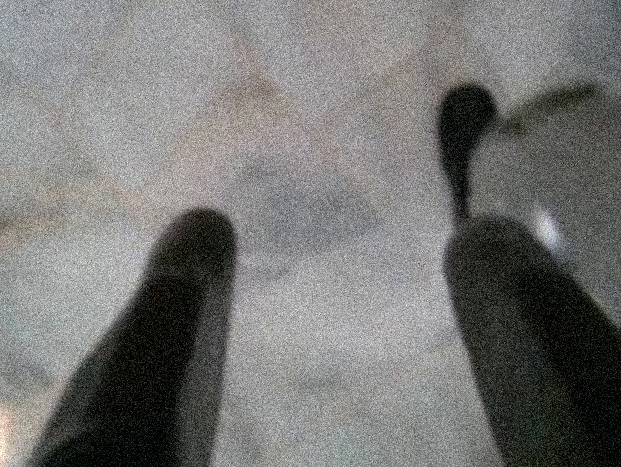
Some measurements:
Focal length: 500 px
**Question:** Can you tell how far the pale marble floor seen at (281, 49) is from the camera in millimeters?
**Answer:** Approximately 566 millimeters

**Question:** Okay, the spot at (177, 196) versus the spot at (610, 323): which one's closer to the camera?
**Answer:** The spot at (610, 323)

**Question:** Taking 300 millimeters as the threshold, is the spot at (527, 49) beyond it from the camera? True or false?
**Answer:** True

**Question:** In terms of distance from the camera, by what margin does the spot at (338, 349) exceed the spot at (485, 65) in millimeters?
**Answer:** Approximately 105 millimeters

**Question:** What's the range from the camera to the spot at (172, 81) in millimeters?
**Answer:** Approximately 585 millimeters

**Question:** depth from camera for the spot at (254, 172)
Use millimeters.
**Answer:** Approximately 605 millimeters

